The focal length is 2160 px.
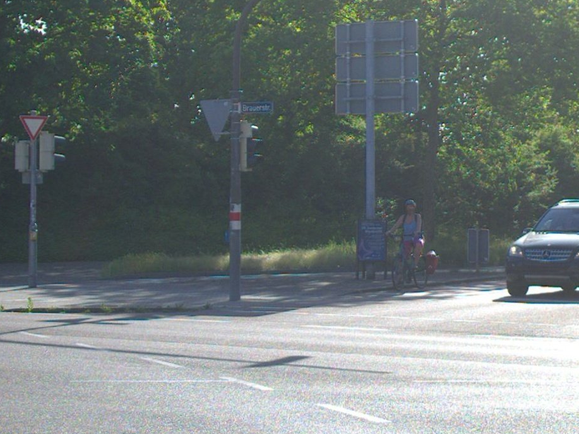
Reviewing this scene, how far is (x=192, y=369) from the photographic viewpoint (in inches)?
758

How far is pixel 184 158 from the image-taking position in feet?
209

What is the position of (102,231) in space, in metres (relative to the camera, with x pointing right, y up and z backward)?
(-5.15, -0.40, -59.82)

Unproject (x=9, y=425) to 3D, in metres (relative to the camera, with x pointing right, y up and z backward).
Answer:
(-1.77, -1.31, -13.75)

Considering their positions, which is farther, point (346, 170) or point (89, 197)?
point (346, 170)

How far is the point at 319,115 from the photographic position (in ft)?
240

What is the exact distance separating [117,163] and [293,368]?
44221mm

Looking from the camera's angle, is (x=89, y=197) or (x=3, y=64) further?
(x=89, y=197)

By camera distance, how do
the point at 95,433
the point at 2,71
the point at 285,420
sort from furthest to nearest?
the point at 2,71, the point at 285,420, the point at 95,433

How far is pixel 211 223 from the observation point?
61.2 meters

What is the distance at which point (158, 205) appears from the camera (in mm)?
61951

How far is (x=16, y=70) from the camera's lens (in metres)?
54.1

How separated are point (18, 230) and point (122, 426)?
1756 inches

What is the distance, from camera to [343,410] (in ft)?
50.0

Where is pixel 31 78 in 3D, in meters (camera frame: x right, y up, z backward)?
(-6.54, 3.50, -55.17)

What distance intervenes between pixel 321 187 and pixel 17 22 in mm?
16587

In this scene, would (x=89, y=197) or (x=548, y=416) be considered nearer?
(x=548, y=416)

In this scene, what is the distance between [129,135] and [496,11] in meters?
10.8

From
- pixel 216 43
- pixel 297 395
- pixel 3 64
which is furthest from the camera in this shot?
pixel 216 43

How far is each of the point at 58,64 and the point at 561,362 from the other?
35382 mm

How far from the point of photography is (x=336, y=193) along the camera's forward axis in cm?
7082

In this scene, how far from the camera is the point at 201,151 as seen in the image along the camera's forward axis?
6388 cm

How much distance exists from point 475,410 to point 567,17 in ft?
145
